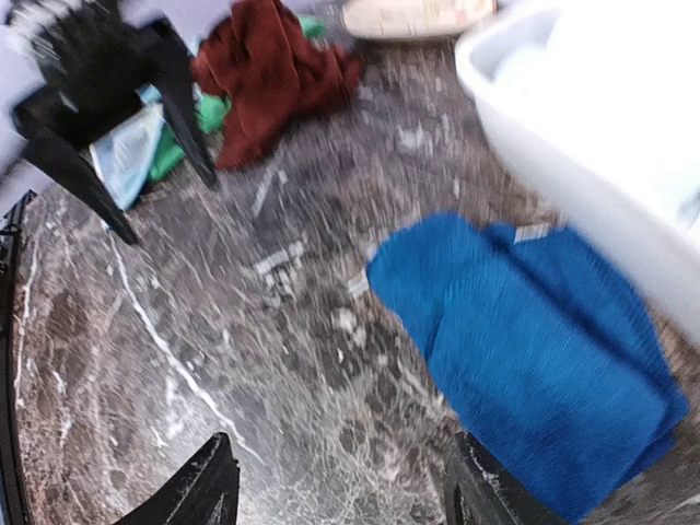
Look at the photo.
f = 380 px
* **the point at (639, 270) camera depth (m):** 0.161
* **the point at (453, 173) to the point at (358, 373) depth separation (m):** 0.056
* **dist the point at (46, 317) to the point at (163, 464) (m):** 0.232
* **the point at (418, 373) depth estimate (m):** 0.197
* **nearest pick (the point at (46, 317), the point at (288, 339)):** point at (288, 339)
